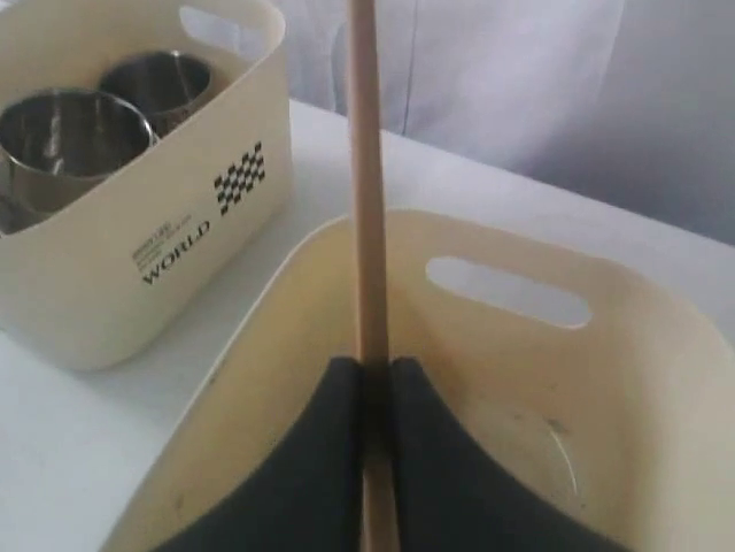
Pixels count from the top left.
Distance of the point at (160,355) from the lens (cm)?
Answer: Approx. 36.1 centimetres.
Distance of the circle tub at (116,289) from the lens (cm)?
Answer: Approx. 30.5 centimetres.
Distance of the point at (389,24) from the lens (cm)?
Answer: Approx. 50.0 centimetres.
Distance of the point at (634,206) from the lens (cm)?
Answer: Approx. 49.6 centimetres.
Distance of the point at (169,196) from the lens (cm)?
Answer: Approx. 30.3 centimetres.
